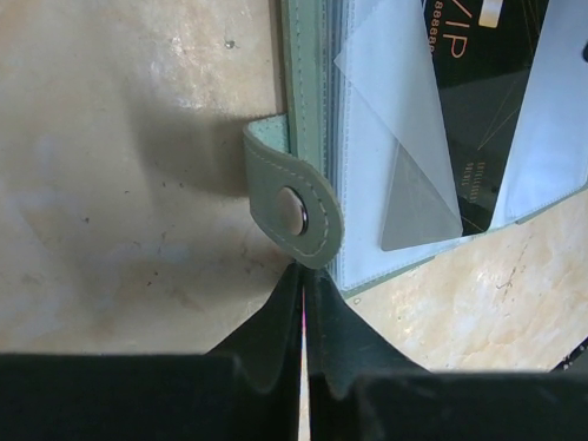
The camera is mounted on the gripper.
the card holder located at x=303, y=53 depth (mm) = 125
Euclidean the bench located at x=11, y=101–the black card located at x=482, y=53 (mm) = 125
lens-to-spot at x=97, y=337 distance (mm) = 125
closer to viewer the bench located at x=11, y=101 vs the sleeve located at x=400, y=160 = bench
